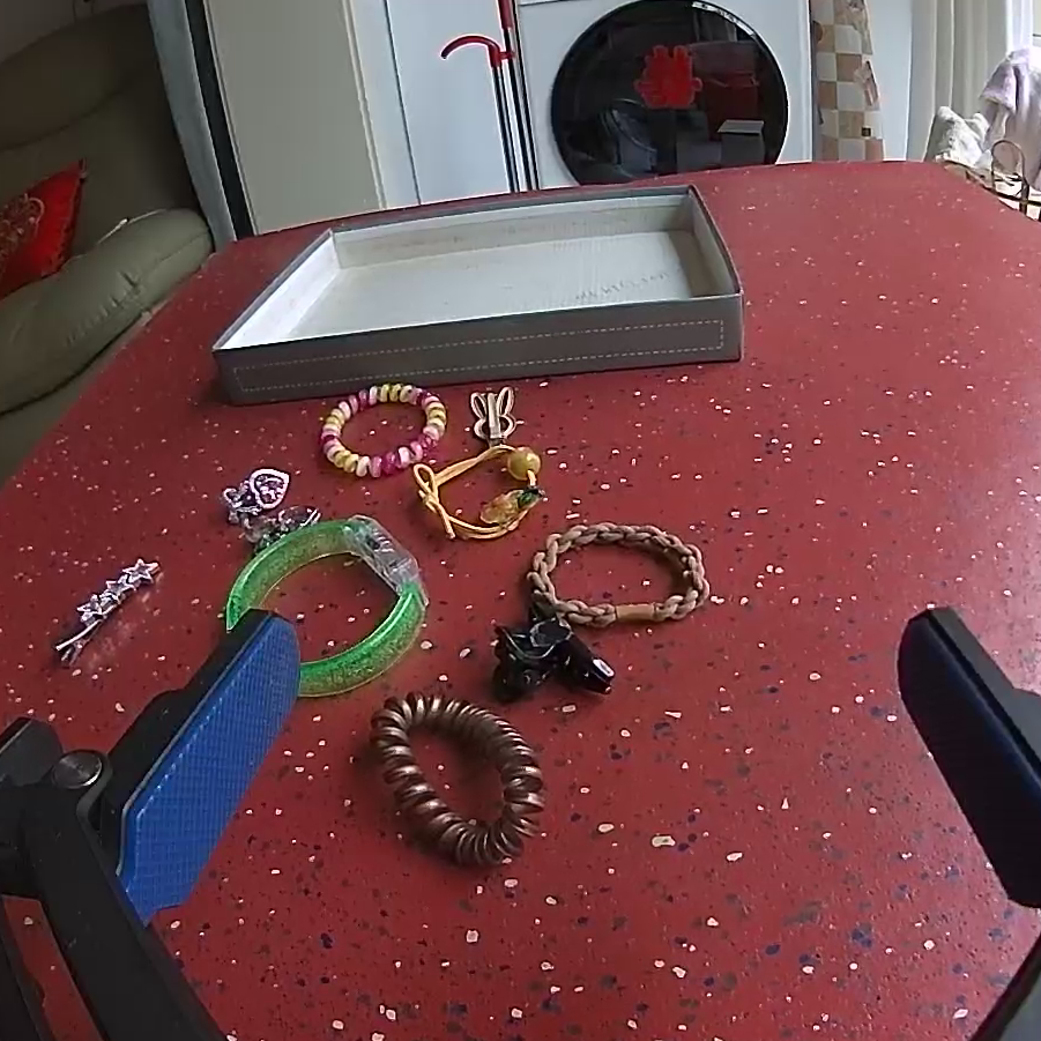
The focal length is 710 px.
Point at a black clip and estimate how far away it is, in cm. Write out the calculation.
Position in the image: (534, 649)
Edges: (497, 662), (596, 652)
Span in pixels = √((596 − 497)² + (662 − 652)²) = 100 px
Physical span ≈ 2.9 cm
Depth = focal length × physical span ÷ span in pixels = 710 × 2.9 ÷ 100 = 20.6 cm
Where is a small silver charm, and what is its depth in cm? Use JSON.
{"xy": [142, 572], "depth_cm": 25.3}
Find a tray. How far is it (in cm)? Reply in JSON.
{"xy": [599, 280], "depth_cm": 45.3}
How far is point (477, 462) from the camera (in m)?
0.300
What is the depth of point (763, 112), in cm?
137.5
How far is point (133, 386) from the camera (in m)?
0.426
